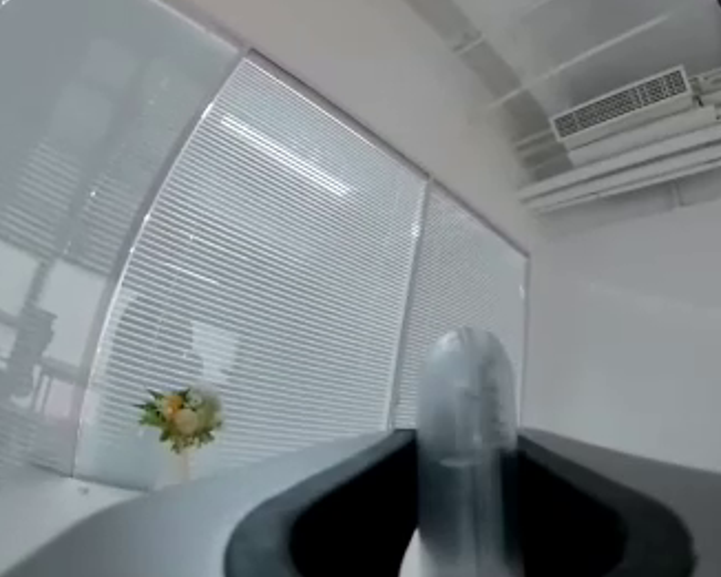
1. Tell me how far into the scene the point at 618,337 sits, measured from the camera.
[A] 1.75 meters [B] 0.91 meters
A
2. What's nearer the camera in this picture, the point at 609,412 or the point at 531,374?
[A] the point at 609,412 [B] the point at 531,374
A
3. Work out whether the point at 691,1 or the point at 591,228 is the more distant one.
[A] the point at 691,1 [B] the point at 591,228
B
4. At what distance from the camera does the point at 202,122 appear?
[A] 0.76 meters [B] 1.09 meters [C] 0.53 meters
B
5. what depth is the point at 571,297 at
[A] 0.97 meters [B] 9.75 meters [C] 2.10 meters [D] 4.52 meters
C
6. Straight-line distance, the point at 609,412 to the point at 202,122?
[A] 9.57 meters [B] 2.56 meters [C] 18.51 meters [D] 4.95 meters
B
